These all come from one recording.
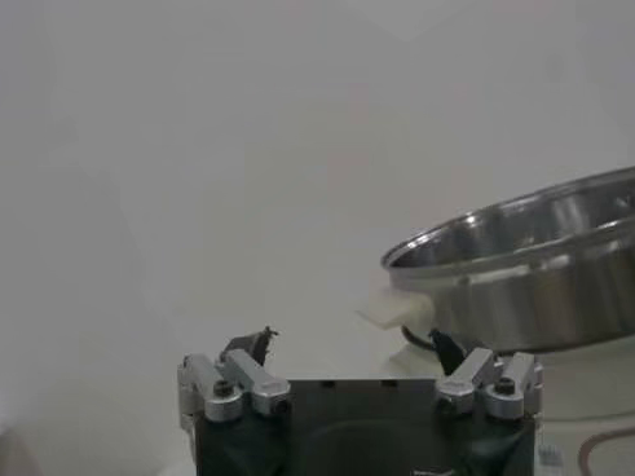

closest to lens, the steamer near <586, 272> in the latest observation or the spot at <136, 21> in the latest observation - The steamer near <586, 272> in the latest observation.
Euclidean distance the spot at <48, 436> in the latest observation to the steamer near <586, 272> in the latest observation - 75.8 cm.
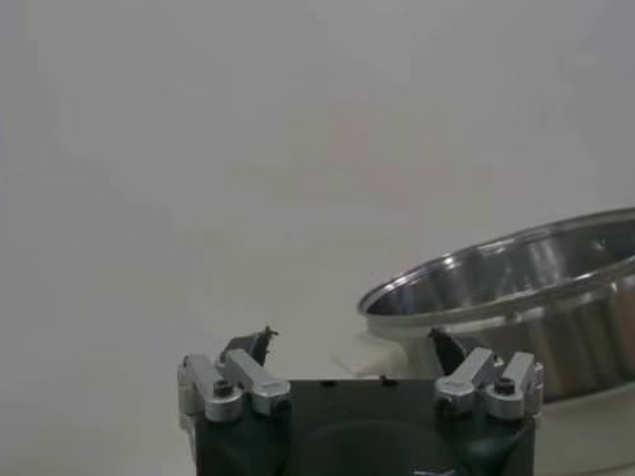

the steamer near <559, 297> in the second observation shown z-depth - 26.2 cm.
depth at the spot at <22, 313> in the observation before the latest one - 61.4 cm.
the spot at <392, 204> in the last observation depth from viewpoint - 69.0 cm.
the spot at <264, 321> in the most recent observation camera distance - 66.0 cm.
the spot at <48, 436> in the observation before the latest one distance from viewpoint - 65.6 cm.
